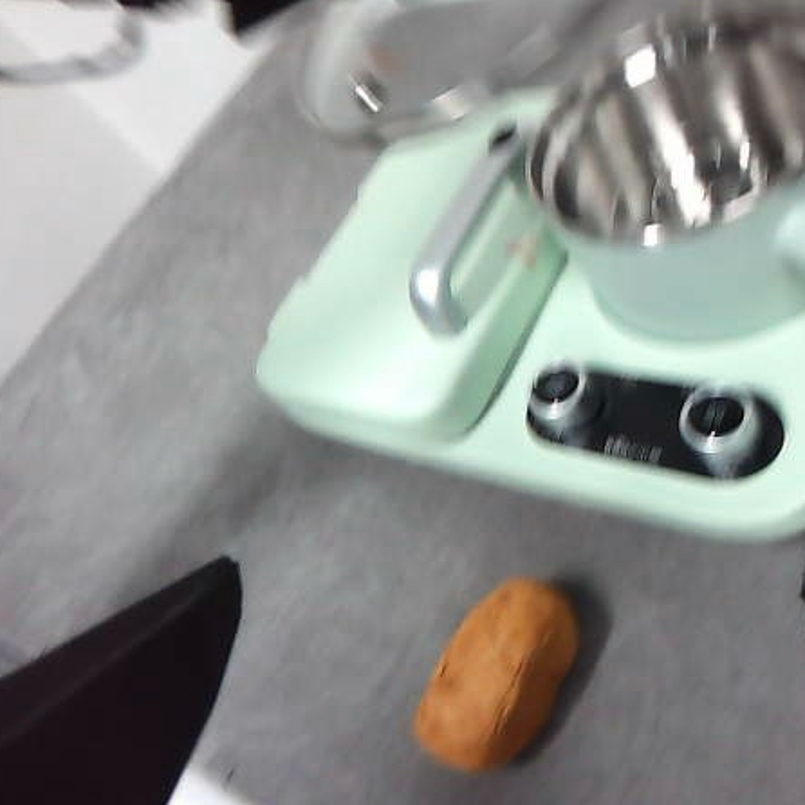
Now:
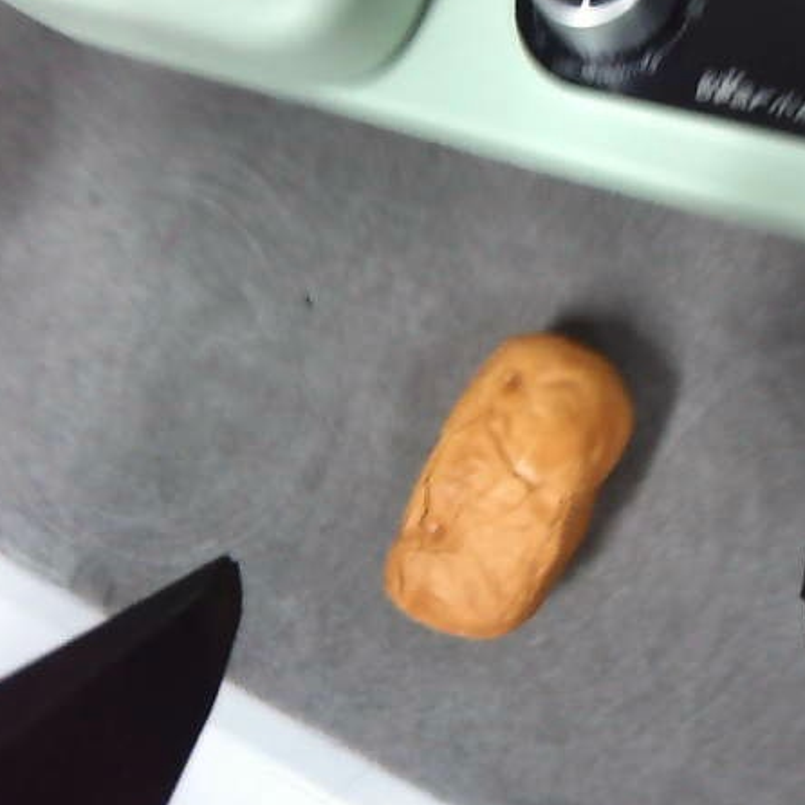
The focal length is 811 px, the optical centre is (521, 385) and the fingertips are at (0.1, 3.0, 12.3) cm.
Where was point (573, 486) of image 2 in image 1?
[530, 652]
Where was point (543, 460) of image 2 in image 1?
[514, 633]
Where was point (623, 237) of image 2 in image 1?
[586, 539]
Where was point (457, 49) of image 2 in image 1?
[499, 429]
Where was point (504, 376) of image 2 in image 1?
[501, 592]
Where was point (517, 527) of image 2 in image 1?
[494, 675]
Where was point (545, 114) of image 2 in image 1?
[537, 458]
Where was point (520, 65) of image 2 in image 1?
[527, 437]
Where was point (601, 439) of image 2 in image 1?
[551, 630]
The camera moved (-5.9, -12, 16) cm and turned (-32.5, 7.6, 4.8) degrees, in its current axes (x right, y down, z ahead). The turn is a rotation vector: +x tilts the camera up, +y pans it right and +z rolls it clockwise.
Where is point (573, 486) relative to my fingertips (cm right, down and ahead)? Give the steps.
In image 1: (530, 652)
Lens distortion: small
Without the rotation = (530, 652) rotated by (32.5, -7.6, -4.8) degrees = (422, 182)
Parallax in y = 182 − 486 = -304 px
Pixels from centre = 182 − 385 = -203 px
Depth = (focal length × move down − pixels from centre × move ahead) ÷ parallax = (811 × (-12) − (-203) × 16) ÷ (-304) = (-9732 − (-3248)) ÷ (-304) = -6484 ÷ (-304) = 21.3 cm
Right of the camera = (x − centre x) × depth ÷ focal length = (573 − 521) × 21.3 ÷ 811 = 1.4 cm
Down from the camera = (y − centre y) × depth ÷ focal length = (486 − 385) × 21.3 ÷ 811 = 2.7 cm
Offset = (right, down, depth) − fingertips = (1.4, 2.7, 21.3) − (0.1, 3.0, 12.3) = (1.3, -0.3, 9.0) cm
Between the fingers? no
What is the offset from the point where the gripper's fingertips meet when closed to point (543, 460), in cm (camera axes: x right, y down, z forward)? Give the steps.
In image 1: (514, 633)
Lens distortion: small
Without the rotation = (514, 633) rotated by (32.5, -7.6, -4.8) degrees = (404, 165)
Parallax in y = 165 − 460 = -295 px
Pixels from centre = 165 − 385 = -220 px
Depth = (focal length × move down − pixels from centre × move ahead) ÷ parallax = (811 × (-12) − (-220) × 16) ÷ (-295) = (-9732 − (-3520)) ÷ (-295) = -6212 ÷ (-295) = 21.1 cm
Right of the camera = (x − centre x) × depth ÷ focal length = (543 − 521) × 21.1 ÷ 811 = 0.6 cm
Down from the camera = (y − centre y) × depth ÷ focal length = (460 − 385) × 21.1 ÷ 811 = 2.0 cm
Offset = (right, down, depth) − fingertips = (0.6, 2.0, 21.1) − (0.1, 3.0, 12.3) = (0.5, -1.0, 8.8) cm
Between the fingers? no
